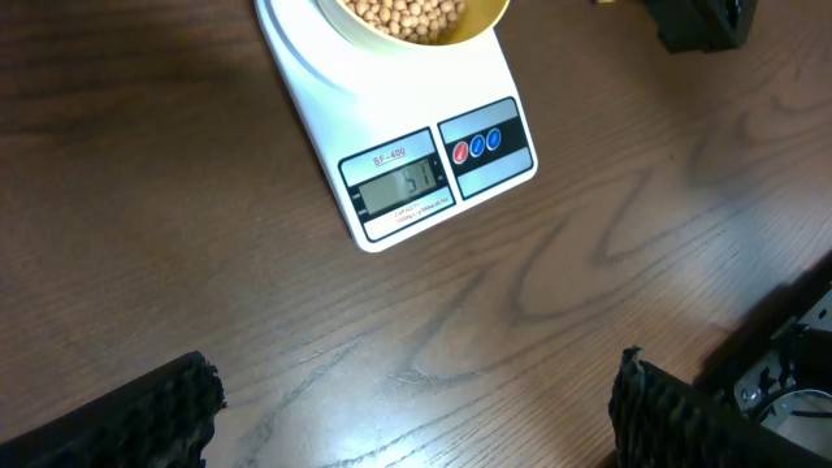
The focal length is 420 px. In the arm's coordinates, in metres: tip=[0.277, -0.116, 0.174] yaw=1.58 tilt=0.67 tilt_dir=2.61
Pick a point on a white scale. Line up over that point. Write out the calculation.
White scale: at (414, 121)
Where the gripper would land: (307, 315)
Offset right in the picture ~ 0.059 m
Offset up in the picture ~ 0.123 m
Picture right, in the arm's axes = (cos(yaw), sin(yaw)) = (cos(1.58), sin(1.58)) = (-0.009, 1.000)
Picture up, in the arm's axes = (-sin(yaw), cos(yaw)) = (-1.000, -0.009)
Move = offset right * picture right + offset up * picture up = 0.059 * (-0.009, 1.000) + 0.123 * (-1.000, -0.009) = (-0.124, 0.058) m
Target = tip + move = (0.277, -0.116) + (-0.124, 0.058) = (0.153, -0.058) m
Length of the move = sqrt((-0.124)**2 + 0.058**2) = 0.137 m
Lined up before the move (within 0.02 m)? 0.137 >= 0.02, so no
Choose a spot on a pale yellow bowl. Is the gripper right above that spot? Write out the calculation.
Pale yellow bowl: at (368, 39)
Where the gripper would land: (307, 315)
Offset right in the picture ~ 0.016 m
Offset up in the picture ~ 0.147 m
Picture right, in the arm's axes = (cos(yaw), sin(yaw)) = (cos(1.58), sin(1.58)) = (-0.009, 1.000)
Picture up, in the arm's axes = (-sin(yaw), cos(yaw)) = (-1.000, -0.009)
Move = offset right * picture right + offset up * picture up = 0.016 * (-0.009, 1.000) + 0.147 * (-1.000, -0.009) = (-0.147, 0.015) m
Target = tip + move = (0.277, -0.116) + (-0.147, 0.015) = (0.130, -0.101) m
Length of the move = sqrt((-0.147)**2 + 0.015**2) = 0.148 m
Lined up (within 0.02 m)? 0.148 >= 0.02, so no
